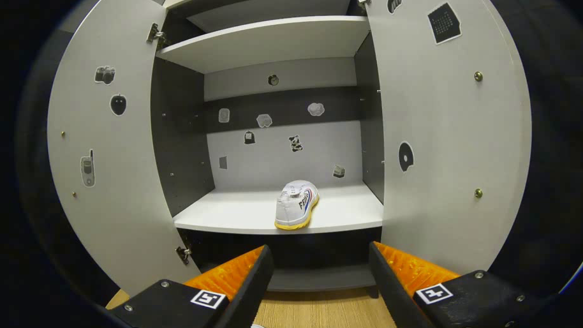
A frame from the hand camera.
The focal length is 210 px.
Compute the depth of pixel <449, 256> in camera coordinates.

137 millimetres.

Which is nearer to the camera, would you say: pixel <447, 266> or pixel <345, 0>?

Pixel <447, 266>.

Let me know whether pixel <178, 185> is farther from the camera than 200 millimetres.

Yes.

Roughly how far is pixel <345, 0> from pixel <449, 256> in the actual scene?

705 millimetres.

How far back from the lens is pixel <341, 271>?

458 millimetres.

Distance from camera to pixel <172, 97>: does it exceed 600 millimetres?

No.

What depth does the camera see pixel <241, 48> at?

425 millimetres.

